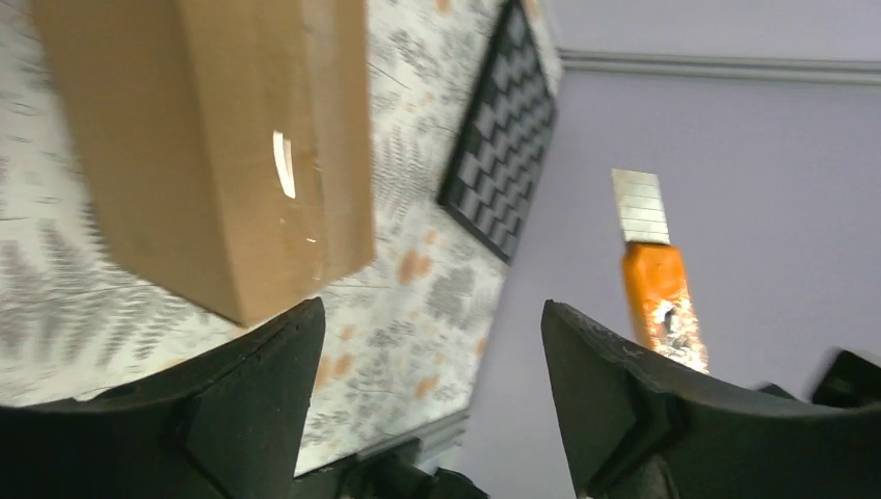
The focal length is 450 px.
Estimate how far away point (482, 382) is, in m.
0.90
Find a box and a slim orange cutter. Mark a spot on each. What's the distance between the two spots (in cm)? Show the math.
Box: at (206, 124), depth ≈ 15.8 cm
Slim orange cutter: at (656, 283), depth ≈ 17.0 cm
Gap across the image ≈ 17.5 cm
Depth gap = 17.0 − 15.8 = 1.2 cm
Straight-line distance = √(gap across the image² + depth gap²) = √(17.5² + 1.2²) = 17.5 cm
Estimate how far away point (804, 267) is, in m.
0.71
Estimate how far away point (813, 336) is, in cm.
68.9
